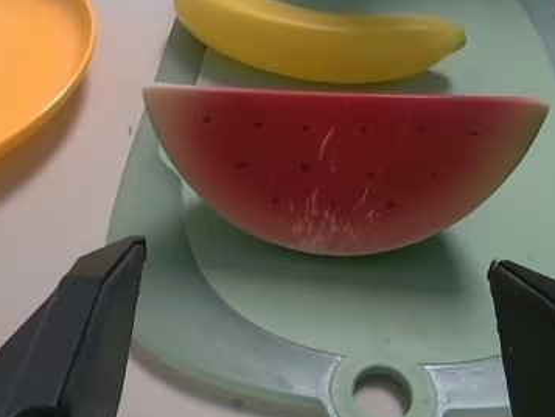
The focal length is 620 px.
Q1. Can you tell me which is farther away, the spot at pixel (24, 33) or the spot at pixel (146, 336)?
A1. It's the spot at pixel (24, 33).

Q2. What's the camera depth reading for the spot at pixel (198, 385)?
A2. That's 19.9 centimetres.

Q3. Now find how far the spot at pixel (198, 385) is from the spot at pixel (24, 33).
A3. About 23.1 centimetres apart.

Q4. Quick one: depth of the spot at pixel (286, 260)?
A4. Close to 22.6 centimetres.

